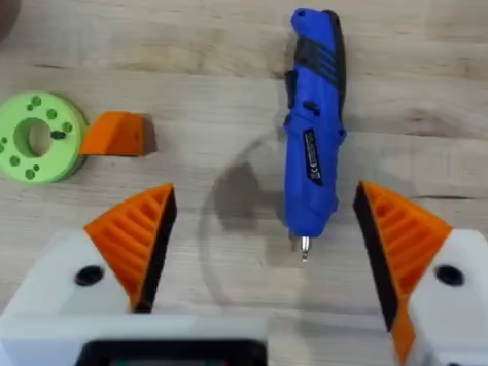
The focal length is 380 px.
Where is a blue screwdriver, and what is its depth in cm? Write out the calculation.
Pixel: (312, 130)
Endpoints: (284, 126), (343, 126)
Size in pixels = 343 - 284 = 59 px
Real size ≈ 5.2 cm
Depth = focal length · real size / size in pixels = 380 · 5.2 / 59 = 33.5 cm
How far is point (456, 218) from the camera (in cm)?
36.6
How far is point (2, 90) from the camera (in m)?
0.372
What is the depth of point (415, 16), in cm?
35.9
